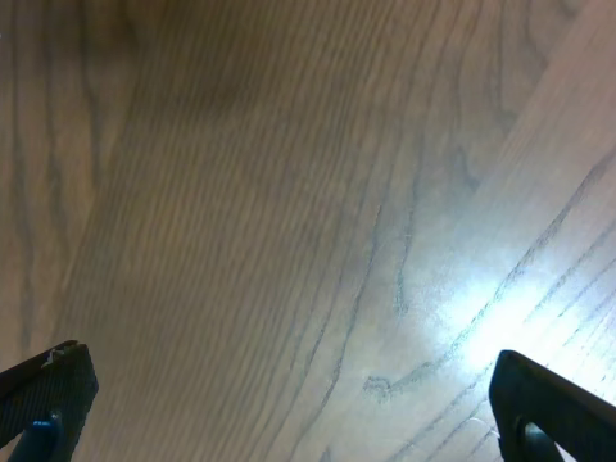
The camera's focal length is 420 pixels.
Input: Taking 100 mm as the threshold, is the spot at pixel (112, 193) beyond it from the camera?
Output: Yes
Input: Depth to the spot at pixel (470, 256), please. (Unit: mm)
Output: 225 mm
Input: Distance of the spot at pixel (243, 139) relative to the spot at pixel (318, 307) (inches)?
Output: 3.9 in
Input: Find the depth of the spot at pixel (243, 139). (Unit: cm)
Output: 21.0 cm
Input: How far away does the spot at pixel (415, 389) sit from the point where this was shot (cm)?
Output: 24.7 cm
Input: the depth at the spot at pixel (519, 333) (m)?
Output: 0.237 m
